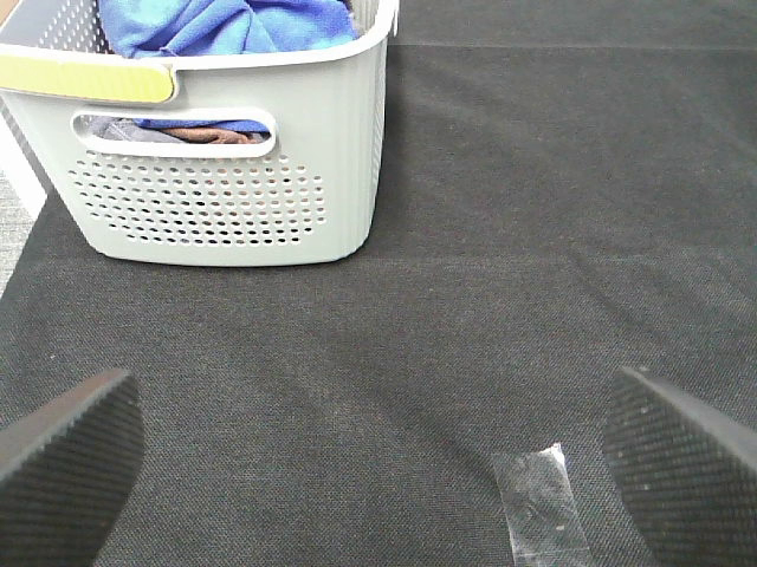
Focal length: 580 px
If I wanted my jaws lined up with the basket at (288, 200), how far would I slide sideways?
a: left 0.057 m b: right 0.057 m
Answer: a: left 0.057 m
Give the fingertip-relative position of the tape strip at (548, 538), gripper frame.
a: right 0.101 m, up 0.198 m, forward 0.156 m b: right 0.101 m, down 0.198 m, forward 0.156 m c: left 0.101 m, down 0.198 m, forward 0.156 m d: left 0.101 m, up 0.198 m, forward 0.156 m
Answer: b: right 0.101 m, down 0.198 m, forward 0.156 m
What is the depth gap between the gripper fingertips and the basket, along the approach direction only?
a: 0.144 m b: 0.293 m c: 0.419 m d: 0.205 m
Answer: b: 0.293 m
